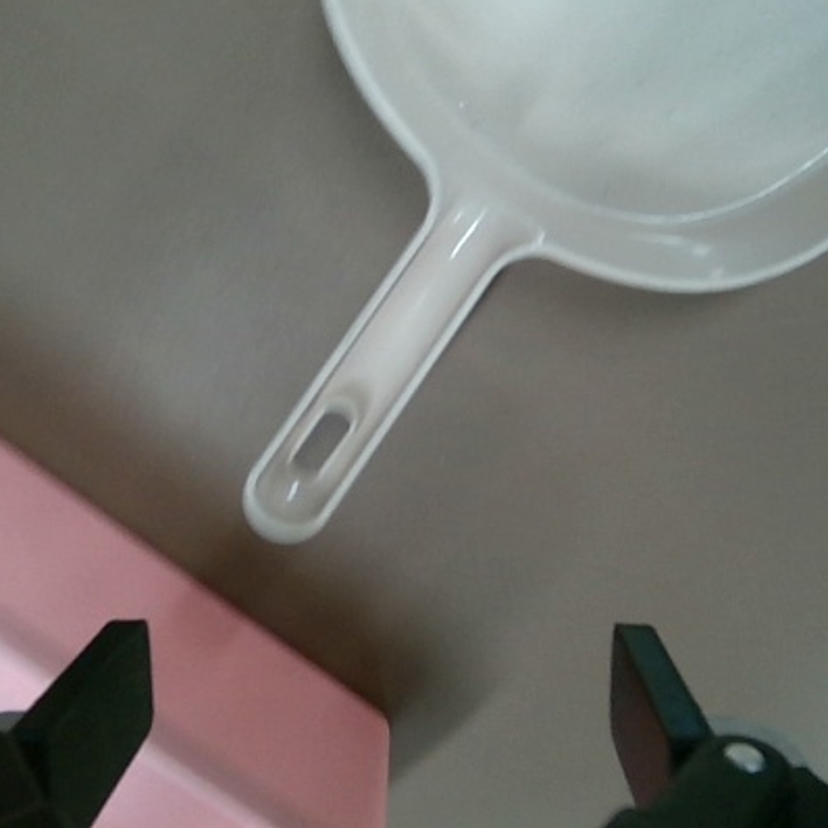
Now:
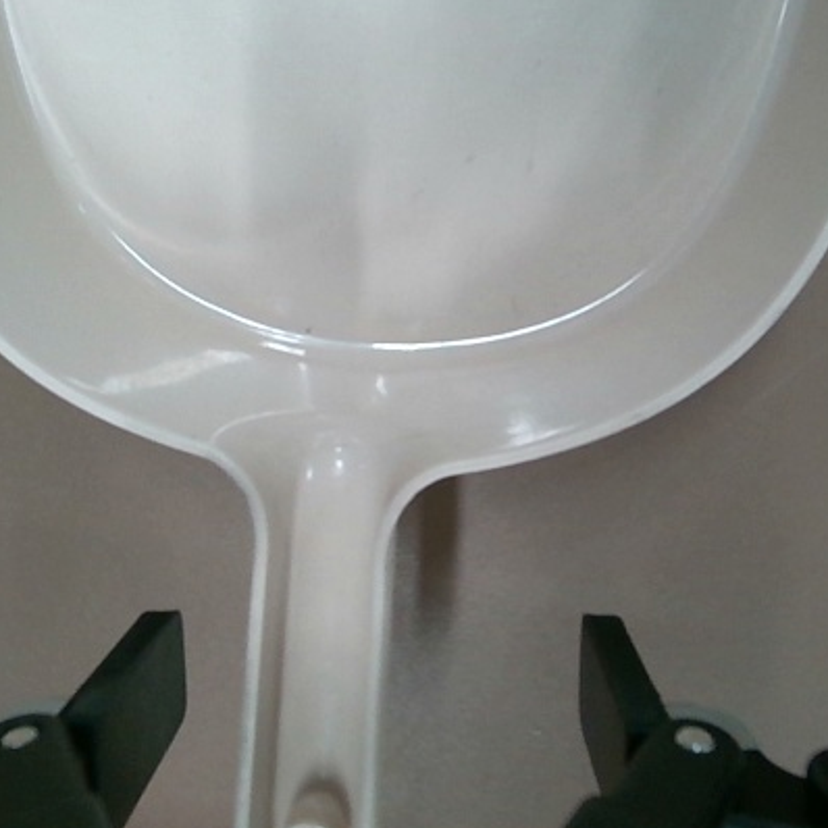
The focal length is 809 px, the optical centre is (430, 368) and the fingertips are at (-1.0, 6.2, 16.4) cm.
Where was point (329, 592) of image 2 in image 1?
[431, 288]
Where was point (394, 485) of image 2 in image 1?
[506, 246]
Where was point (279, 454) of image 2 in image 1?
[450, 186]
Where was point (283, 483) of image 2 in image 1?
[446, 203]
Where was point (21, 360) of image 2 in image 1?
[345, 35]
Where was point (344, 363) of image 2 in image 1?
[497, 162]
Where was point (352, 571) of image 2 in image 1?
[450, 284]
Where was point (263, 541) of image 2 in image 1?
[426, 229]
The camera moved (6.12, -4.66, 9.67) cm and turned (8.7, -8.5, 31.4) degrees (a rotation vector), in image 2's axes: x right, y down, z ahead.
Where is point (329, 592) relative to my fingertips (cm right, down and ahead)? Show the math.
Match in image 1: (431, 288)
Lens distortion: small
Corrected for the turn = (431, 288) rotated by (-8.7, 8.5, -31.4) degrees = (537, 384)
Disparity in x = 537 - 329 = 208 px
Pixels from centre = 537 - 430 = 107 px
Depth = (focal length * move right - pixels from centre * move ahead) / disparity = (809 * 6.12 - 107 * 9.67) / 208 = (4951.08 - 1034.69) / 208 = 3916.39 / 208 = 18.8 cm
Right of the camera = (x - centre x) * depth / focal length = (329 - 430) * 18.8 / 809 = -2.3 cm
Down from the camera = (y - centre y) * depth / focal length = (592 - 368) * 18.8 / 809 = 5.2 cm
Offset = (right, down, depth) - fingertips = (-2.3, 5.2, 18.8) - (-1.0, 6.2, 16.4) = (-1.3, -1.0, 2.4) cm
Between the fingers? no
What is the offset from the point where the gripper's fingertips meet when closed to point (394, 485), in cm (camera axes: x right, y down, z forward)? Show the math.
Match in image 1: (506, 246)
Lens distortion: small
Corrected for the turn = (506, 246) rotated by (-8.7, 8.5, -31.4) degrees = (579, 309)
Disparity in x = 579 - 394 = 185 px
Pixels from centre = 579 - 430 = 149 px
Depth = (focal length * move right - pixels from centre * move ahead) / disparity = (809 * 6.12 - 149 * 9.67) / 185 = (4951.08 - 1440.83) / 185 = 3510.25 / 185 = 19.0 cm
Right of the camera = (x - centre x) * depth / focal length = (394 - 430) * 19.0 / 809 = -0.8 cm
Down from the camera = (y - centre y) * depth / focal length = (485 - 368) * 19.0 / 809 = 2.7 cm
Offset = (right, down, depth) - fingertips = (-0.8, 2.7, 19.0) - (-1.0, 6.2, 16.4) = (0.2, -3.5, 2.6) cm
Between the fingers? no
